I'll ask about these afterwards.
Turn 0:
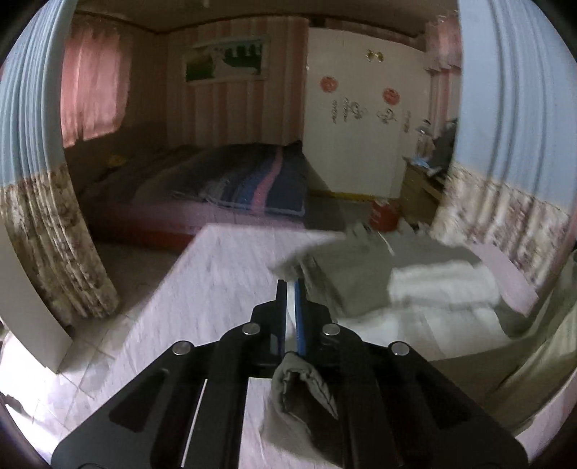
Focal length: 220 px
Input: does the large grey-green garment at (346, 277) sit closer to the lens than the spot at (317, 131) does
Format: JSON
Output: {"answer": true}
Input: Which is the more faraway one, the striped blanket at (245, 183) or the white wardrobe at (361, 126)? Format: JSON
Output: {"answer": "white wardrobe"}
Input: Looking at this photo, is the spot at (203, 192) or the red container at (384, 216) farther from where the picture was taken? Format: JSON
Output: {"answer": "red container at (384, 216)"}
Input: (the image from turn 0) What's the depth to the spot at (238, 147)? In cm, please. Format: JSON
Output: {"answer_cm": 281}
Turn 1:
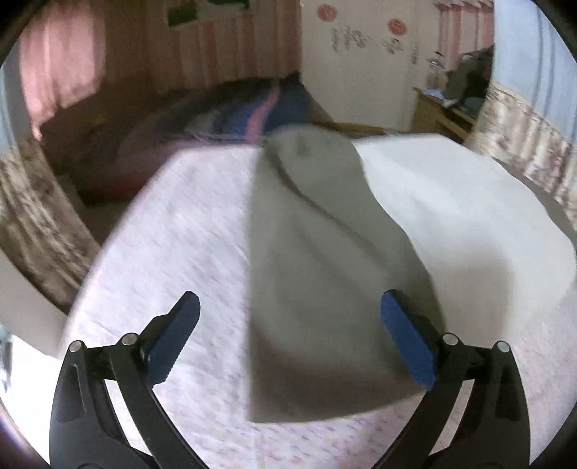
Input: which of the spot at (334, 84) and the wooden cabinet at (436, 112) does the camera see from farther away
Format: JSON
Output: {"answer": "spot at (334, 84)"}
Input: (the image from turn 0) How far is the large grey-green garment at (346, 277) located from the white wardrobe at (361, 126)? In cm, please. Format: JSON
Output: {"answer_cm": 248}
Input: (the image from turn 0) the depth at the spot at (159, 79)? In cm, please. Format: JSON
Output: {"answer_cm": 238}
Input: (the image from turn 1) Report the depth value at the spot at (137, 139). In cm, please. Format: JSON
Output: {"answer_cm": 116}
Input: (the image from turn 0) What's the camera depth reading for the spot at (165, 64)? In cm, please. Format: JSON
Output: {"answer_cm": 236}
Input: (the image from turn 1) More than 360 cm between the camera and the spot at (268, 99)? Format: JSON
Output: {"answer": false}
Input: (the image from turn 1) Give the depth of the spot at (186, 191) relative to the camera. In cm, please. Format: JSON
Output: {"answer_cm": 32}
